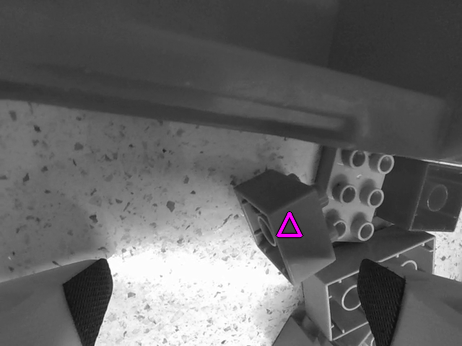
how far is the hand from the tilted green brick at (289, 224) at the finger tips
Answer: 25 mm.
